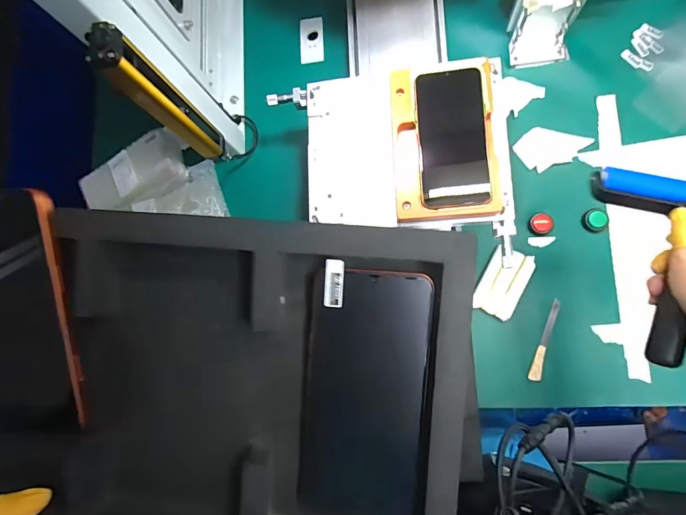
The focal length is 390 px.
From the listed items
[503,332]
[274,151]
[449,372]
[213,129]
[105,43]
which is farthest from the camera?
[274,151]

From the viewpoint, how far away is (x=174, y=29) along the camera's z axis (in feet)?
1.64

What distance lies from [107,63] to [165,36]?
0.20m

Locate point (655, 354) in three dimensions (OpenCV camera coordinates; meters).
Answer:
(0.286, 0.089, 0.356)

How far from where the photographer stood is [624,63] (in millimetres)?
547

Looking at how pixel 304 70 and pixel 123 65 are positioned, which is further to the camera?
pixel 304 70

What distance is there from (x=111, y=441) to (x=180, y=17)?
51.8 cm

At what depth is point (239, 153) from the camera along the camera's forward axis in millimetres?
603

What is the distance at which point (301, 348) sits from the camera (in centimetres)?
25.5

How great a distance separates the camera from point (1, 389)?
0.28 m

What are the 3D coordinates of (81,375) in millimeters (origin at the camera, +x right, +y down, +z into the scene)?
(-172, 78, 251)

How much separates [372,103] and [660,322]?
1.247 ft

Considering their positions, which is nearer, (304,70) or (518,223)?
(518,223)

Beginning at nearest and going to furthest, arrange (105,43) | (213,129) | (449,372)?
(449,372)
(105,43)
(213,129)

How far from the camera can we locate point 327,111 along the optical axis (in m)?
0.50

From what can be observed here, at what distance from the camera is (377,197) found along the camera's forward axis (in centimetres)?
47.3

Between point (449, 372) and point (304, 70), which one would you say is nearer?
point (449, 372)

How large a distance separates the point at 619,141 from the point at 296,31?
0.51 meters

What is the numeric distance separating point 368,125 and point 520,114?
0.24 m

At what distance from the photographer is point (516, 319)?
20.83 inches

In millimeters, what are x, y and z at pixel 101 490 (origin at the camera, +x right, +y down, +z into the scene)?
(-164, 158, 256)

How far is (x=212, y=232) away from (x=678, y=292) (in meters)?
0.38

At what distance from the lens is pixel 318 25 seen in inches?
24.75
